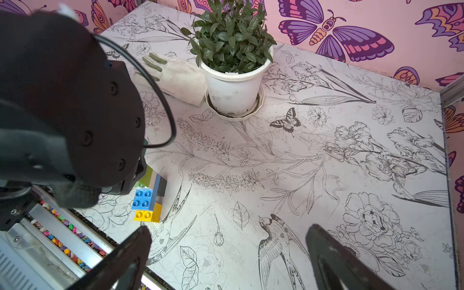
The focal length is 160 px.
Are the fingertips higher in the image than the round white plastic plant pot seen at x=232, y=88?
No

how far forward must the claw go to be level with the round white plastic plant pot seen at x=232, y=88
297 mm

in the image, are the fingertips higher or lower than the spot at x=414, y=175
Lower

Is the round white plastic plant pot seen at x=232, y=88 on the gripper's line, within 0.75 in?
No

